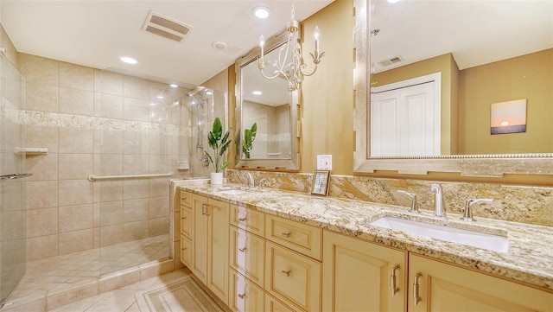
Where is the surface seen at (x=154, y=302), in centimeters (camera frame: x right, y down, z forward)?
(-96, 114, 172)

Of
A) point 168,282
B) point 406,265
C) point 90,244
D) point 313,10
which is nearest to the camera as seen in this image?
point 406,265

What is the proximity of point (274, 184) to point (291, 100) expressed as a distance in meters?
0.74

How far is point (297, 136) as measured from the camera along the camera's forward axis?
1791mm

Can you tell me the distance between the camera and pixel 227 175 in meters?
2.56

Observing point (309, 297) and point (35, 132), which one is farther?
point (35, 132)

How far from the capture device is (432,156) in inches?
44.1

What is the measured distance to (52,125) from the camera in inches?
95.7

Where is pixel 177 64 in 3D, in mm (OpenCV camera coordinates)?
(-1148, -1063, 2561)

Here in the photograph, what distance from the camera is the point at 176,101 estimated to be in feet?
9.59

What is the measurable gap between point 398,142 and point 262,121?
4.14 ft

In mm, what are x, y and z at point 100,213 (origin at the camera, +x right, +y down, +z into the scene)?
(-2101, 692, 2637)

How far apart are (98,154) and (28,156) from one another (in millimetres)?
570

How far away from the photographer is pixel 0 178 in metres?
1.65

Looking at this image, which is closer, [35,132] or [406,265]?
[406,265]

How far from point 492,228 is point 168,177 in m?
3.01

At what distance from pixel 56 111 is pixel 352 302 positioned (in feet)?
11.0

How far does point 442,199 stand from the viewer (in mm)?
1010

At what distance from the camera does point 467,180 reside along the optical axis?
1.02m

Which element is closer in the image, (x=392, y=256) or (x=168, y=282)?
(x=392, y=256)

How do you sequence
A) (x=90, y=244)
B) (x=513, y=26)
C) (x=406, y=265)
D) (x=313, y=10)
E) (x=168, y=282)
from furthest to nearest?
(x=90, y=244), (x=168, y=282), (x=313, y=10), (x=513, y=26), (x=406, y=265)

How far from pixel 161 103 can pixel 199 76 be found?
0.61m

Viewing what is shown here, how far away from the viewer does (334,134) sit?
1562 millimetres
